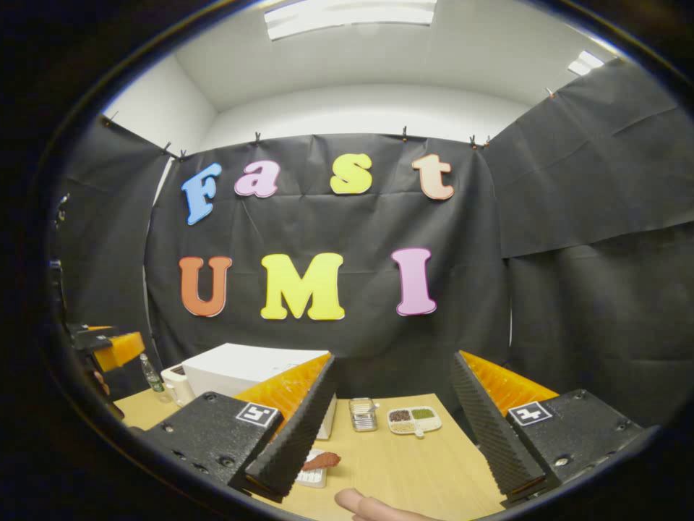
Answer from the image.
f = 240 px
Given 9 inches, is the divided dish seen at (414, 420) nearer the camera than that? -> no
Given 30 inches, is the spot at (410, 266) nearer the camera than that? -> no
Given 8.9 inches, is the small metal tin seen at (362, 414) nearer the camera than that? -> no
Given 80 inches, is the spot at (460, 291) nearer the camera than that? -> yes
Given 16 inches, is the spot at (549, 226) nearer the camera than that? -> no
